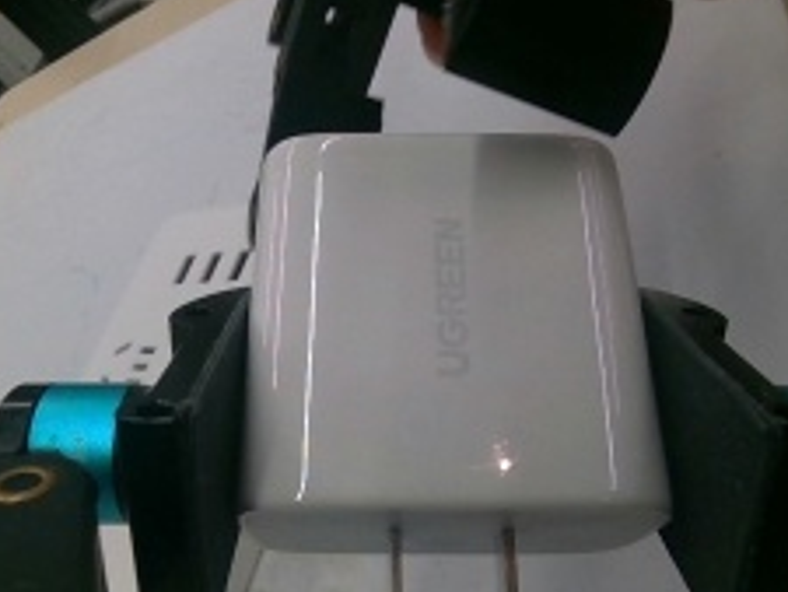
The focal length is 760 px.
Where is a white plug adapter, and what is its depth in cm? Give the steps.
Pixel: (450, 401)
Opposite edges: (250, 345), (642, 345)
Span in pixels = 642 - 250 = 392 px
True span ≈ 4.5 cm
Depth = focal length × true span / span in pixels = 760 × 4.5 / 392 = 8.7 cm
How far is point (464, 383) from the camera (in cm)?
8.4
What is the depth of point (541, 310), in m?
0.087
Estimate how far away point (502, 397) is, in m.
0.083
